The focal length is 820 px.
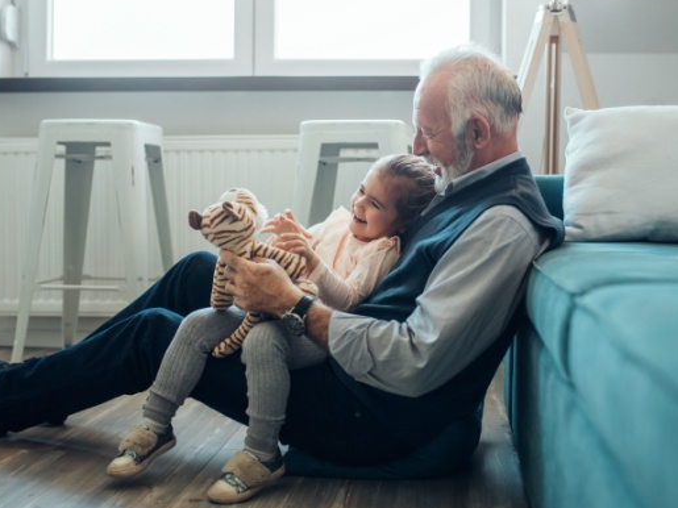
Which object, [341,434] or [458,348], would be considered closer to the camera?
[458,348]

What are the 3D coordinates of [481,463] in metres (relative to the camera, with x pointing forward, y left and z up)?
(1.74, -0.30, -0.45)

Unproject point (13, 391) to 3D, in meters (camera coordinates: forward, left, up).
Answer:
(1.75, 0.68, -0.29)

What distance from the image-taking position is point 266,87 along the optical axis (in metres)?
3.09

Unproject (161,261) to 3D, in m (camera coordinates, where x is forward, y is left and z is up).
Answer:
(3.19, 0.68, -0.03)

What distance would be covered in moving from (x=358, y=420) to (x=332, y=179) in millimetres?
1267

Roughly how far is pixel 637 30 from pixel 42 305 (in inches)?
95.5

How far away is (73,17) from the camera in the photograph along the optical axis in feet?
11.3

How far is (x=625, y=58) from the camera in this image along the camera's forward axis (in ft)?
9.80

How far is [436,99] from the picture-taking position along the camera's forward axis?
153 centimetres

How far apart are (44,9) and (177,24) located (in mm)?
541

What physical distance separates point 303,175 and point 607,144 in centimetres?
96

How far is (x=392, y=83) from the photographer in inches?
120

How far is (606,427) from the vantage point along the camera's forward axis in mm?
646

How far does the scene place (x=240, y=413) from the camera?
64.4 inches

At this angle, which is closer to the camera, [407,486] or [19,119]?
[407,486]

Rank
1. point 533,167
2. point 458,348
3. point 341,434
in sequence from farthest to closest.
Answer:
point 533,167, point 341,434, point 458,348

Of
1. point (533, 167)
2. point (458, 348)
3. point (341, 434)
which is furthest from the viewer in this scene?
point (533, 167)

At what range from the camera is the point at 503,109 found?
1.52 metres

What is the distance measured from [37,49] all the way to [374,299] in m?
2.51

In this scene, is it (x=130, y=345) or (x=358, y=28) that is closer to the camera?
(x=130, y=345)

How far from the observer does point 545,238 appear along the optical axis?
1391 mm

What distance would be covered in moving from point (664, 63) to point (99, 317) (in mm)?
2365
